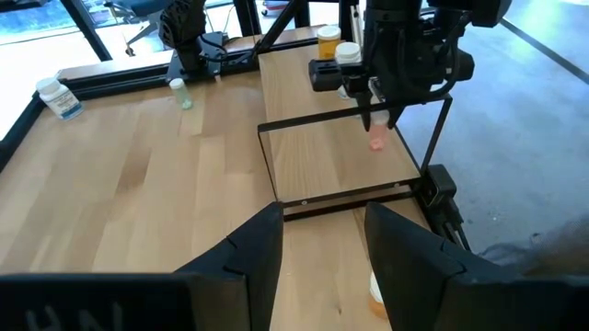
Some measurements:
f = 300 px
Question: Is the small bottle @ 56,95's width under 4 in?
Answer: Yes

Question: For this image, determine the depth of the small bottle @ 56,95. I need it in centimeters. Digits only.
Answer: 61.1

